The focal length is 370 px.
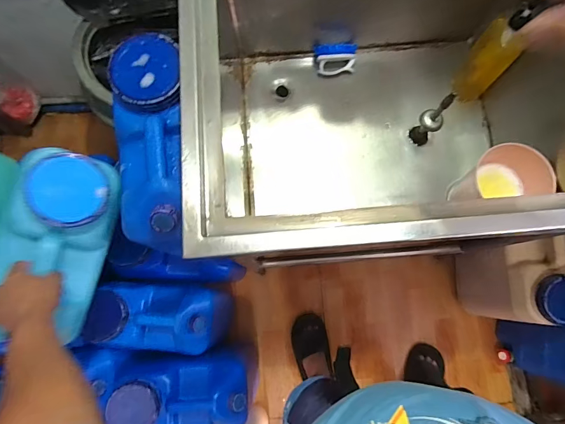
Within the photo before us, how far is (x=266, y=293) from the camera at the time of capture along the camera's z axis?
1331 millimetres

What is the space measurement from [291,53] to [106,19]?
0.470m

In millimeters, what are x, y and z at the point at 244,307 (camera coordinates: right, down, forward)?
(-136, 342, 1319)

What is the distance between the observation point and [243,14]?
85.4 cm

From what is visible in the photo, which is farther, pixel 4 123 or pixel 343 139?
pixel 4 123

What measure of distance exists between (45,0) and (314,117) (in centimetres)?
95.1

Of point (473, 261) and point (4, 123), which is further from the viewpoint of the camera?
point (4, 123)

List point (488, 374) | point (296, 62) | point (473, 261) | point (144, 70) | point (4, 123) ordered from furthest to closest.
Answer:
point (4, 123) > point (488, 374) > point (473, 261) > point (296, 62) > point (144, 70)

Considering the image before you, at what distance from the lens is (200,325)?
914 millimetres

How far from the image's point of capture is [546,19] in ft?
0.852

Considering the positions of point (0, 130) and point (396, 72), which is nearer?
point (396, 72)

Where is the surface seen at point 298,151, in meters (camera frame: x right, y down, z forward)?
(0.041, -0.159, 0.961)

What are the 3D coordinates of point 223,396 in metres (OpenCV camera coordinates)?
(-0.141, 0.444, 0.881)

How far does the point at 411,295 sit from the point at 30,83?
161.1cm

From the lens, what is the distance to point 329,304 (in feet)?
4.439

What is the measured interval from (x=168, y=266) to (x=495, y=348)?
1.164m

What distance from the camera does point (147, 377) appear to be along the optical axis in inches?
36.08

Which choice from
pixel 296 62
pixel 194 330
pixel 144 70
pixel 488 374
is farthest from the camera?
pixel 488 374

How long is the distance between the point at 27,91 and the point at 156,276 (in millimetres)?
1058

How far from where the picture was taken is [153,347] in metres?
0.963

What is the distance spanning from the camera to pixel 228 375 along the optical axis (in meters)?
0.941

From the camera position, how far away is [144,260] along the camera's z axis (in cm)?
96.4

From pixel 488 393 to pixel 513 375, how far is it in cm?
11.5
